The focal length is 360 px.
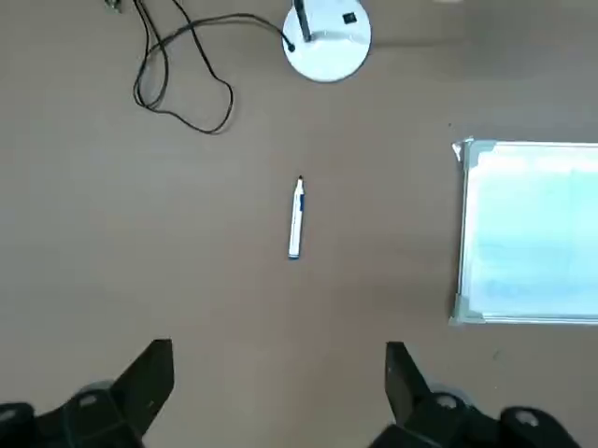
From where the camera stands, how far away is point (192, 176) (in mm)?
600

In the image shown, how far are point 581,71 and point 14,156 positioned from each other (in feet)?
3.070

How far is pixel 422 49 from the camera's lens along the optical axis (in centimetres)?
57.4

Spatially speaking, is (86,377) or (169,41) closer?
(169,41)

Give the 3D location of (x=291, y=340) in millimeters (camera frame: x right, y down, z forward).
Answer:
(-15, 189, 615)

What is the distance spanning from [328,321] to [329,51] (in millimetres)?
439

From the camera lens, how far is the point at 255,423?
0.626 m

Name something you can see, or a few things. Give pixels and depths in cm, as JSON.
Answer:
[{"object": "whiteboard", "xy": [533, 231], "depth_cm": 58.1}, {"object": "marker", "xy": [296, 217], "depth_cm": 59.4}]

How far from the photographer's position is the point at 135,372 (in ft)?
0.368

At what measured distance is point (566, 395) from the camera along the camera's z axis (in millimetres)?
609

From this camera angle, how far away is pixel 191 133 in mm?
595

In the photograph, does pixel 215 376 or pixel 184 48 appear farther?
pixel 215 376

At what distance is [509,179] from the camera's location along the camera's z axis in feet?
1.886

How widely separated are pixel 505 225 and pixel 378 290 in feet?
0.753

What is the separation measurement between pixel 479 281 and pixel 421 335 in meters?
0.130

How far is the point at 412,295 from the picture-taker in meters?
0.604

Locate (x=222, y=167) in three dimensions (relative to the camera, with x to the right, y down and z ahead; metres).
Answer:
(-0.128, -0.102, 0.598)
